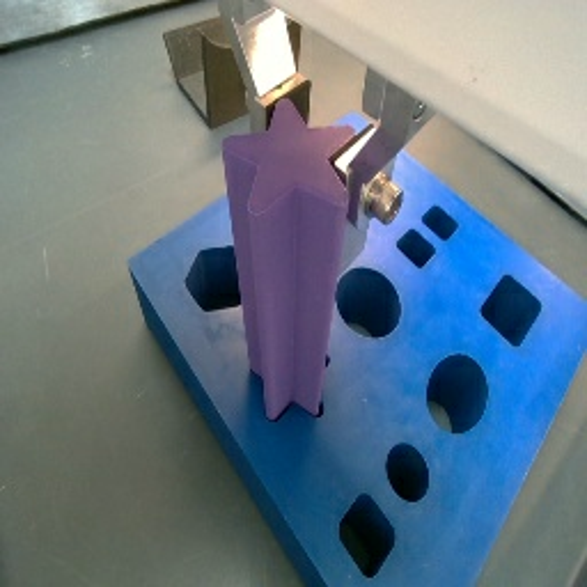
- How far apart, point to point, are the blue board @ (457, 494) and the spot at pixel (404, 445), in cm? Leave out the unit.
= 2.9
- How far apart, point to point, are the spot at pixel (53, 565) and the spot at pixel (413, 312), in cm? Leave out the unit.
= 23.5
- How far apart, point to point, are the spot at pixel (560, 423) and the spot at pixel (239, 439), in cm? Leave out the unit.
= 23.3
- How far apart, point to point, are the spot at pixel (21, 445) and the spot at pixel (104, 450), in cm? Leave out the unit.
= 5.1
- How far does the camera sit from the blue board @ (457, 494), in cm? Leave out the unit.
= 17.8
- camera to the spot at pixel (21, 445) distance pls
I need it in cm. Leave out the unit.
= 22.2
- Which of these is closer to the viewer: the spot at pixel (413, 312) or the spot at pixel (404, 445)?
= spot at pixel (404, 445)
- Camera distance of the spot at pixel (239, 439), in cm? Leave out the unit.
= 18.4
